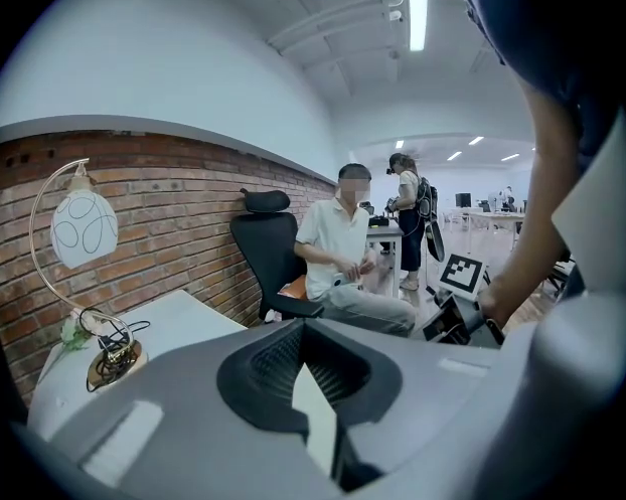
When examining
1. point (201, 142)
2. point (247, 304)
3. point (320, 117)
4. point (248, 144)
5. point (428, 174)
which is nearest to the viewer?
point (201, 142)

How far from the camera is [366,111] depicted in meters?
2.14

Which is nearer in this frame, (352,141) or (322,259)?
(322,259)

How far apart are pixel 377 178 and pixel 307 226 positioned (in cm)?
486.4

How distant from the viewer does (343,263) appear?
744 millimetres

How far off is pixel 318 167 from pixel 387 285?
1962mm

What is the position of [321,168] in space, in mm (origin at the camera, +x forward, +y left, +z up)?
(1735, -112, 1004)

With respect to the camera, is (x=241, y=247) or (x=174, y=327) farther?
(x=241, y=247)

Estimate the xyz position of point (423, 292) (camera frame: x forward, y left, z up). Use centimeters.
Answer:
(176.3, -146.9, -56.6)

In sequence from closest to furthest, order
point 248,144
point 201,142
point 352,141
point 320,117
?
1. point 201,142
2. point 248,144
3. point 320,117
4. point 352,141

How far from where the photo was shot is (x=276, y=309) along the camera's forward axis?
555 mm

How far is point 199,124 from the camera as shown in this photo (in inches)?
17.46

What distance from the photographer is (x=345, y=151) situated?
8.236 feet

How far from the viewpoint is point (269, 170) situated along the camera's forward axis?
1.08m

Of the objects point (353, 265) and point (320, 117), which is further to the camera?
point (320, 117)

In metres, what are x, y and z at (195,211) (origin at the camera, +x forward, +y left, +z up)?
(0.600, 0.557, 0.182)

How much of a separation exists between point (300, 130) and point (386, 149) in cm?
431.8

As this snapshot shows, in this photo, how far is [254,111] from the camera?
72.5 cm

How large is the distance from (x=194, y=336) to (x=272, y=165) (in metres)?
1.23

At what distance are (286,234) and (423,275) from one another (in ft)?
7.82

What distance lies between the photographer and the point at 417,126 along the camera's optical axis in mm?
1920

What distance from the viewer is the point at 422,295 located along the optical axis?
1713 mm

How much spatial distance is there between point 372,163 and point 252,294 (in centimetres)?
533.3
